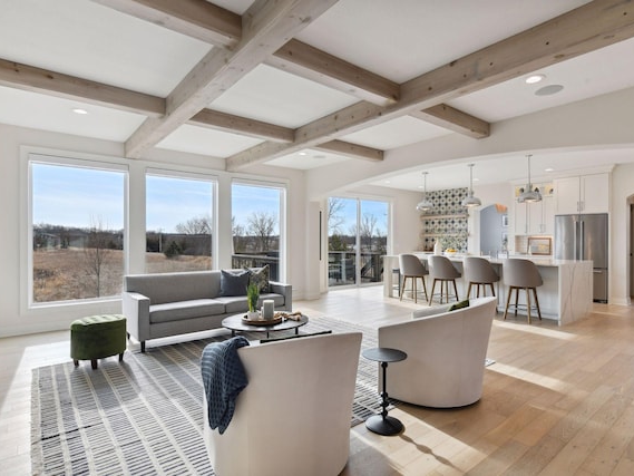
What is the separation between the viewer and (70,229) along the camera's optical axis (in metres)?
5.40

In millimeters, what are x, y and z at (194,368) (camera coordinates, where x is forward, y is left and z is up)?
(3642, 1181, -1260)

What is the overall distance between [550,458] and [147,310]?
387 cm

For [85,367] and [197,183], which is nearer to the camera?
[85,367]

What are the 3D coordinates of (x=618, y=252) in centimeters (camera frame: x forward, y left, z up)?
(685, -568, -27)

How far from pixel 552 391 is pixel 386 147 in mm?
3923

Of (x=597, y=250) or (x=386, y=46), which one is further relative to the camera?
(x=597, y=250)

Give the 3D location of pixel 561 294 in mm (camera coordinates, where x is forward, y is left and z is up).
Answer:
(5213, -3480, -808)

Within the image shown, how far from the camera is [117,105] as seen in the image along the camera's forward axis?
3631 millimetres

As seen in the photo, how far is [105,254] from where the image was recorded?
564 cm

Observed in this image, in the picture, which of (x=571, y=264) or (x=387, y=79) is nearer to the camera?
(x=387, y=79)

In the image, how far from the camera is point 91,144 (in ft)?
17.8

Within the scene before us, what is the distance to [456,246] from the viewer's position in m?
9.93

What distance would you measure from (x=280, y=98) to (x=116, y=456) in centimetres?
328

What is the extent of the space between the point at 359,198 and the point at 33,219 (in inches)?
257

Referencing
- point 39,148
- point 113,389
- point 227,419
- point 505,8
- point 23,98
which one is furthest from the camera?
point 39,148

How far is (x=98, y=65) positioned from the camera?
124 inches

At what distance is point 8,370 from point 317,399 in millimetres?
3452

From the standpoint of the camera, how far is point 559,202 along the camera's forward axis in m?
7.54

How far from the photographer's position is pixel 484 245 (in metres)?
10.1

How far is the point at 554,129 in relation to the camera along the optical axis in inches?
157

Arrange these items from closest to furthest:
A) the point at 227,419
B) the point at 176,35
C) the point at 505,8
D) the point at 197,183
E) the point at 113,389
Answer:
the point at 227,419
the point at 505,8
the point at 176,35
the point at 113,389
the point at 197,183

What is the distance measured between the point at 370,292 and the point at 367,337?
389cm
